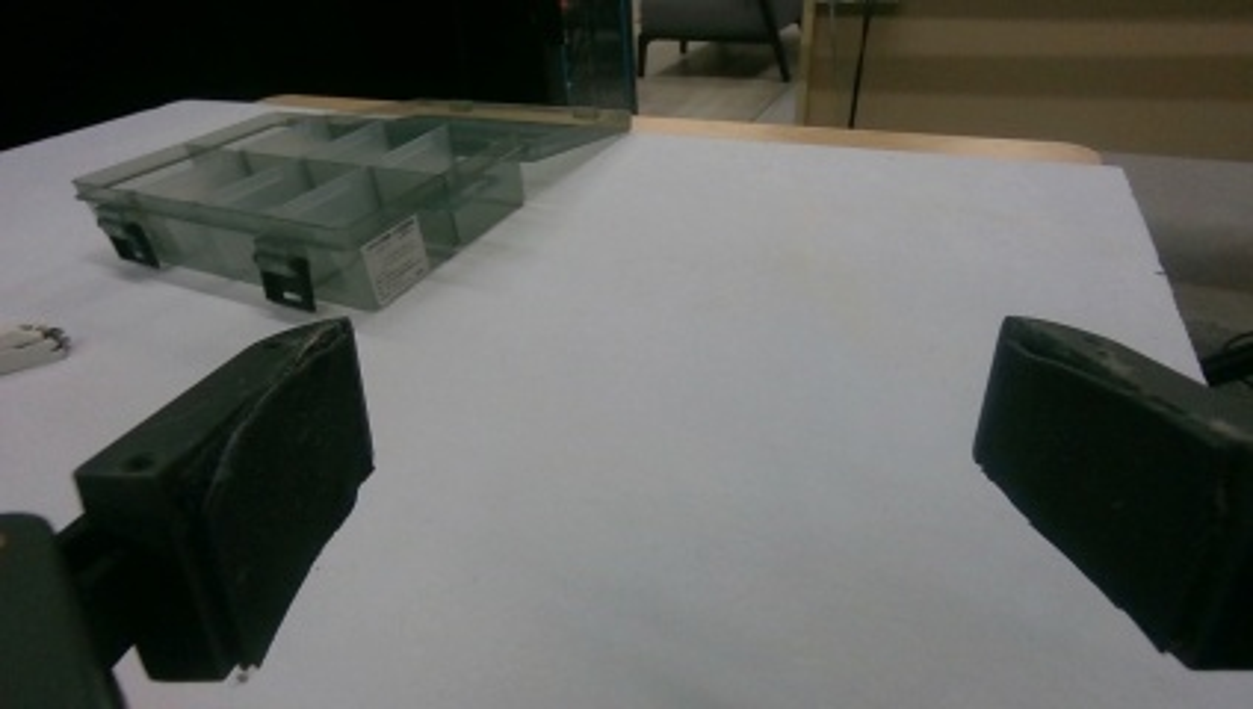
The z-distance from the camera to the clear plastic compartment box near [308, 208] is 290 mm.
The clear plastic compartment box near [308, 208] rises 44 mm from the table.
